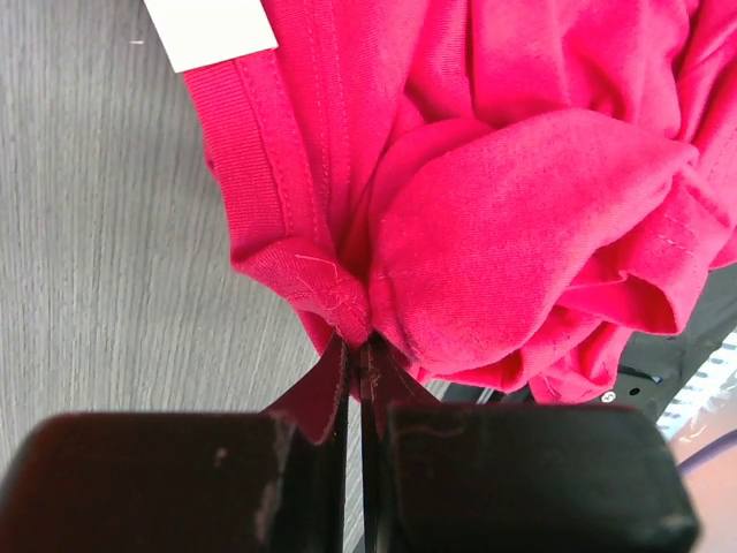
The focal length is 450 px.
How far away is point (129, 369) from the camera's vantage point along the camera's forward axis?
22.3cm

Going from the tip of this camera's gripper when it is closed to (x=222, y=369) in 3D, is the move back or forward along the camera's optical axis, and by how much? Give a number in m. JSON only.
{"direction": "forward", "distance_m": 0.079}

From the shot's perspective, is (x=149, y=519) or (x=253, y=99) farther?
(x=253, y=99)

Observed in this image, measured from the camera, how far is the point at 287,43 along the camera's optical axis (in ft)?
0.415

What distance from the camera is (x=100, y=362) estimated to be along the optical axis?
0.218m

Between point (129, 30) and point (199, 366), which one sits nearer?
point (129, 30)

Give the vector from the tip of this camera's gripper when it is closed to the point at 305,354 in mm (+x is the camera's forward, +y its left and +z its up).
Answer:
(79, 29, -20)

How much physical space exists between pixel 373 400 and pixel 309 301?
0.053 metres

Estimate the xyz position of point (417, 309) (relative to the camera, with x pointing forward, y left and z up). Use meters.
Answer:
(0.128, -0.014, -0.009)

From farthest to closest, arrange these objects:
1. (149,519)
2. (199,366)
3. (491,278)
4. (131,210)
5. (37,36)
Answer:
(199,366), (131,210), (37,36), (491,278), (149,519)

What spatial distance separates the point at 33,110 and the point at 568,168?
181 millimetres

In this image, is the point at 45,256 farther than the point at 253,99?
Yes

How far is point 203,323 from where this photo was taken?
213 millimetres

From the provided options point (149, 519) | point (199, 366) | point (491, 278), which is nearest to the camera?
point (149, 519)

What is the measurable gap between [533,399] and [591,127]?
17.4cm

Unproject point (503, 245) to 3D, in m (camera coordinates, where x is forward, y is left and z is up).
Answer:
(0.125, -0.037, 0.009)

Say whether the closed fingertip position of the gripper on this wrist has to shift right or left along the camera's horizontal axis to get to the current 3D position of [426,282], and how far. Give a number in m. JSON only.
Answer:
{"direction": "right", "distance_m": 0.020}

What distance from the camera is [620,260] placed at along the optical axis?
145 millimetres

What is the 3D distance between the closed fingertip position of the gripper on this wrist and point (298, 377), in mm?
99

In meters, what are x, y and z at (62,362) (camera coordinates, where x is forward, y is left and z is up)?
(0.216, 0.148, -0.040)

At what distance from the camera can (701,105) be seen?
0.159 metres

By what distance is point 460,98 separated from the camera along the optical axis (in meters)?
0.147

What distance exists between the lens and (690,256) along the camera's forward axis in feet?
0.468

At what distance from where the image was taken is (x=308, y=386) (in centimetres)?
9.4

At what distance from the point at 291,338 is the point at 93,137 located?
4.65 inches

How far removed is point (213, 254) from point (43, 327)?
89mm

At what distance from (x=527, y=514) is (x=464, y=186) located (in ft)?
0.358
